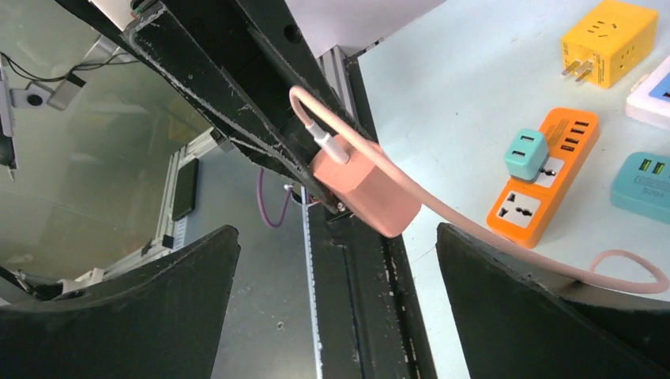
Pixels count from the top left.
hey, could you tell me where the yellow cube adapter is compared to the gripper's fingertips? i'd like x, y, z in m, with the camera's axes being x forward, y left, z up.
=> (0.199, -0.281, 0.170)
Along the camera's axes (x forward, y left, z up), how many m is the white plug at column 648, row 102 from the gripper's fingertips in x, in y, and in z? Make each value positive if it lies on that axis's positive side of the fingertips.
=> (0.182, -0.306, 0.104)
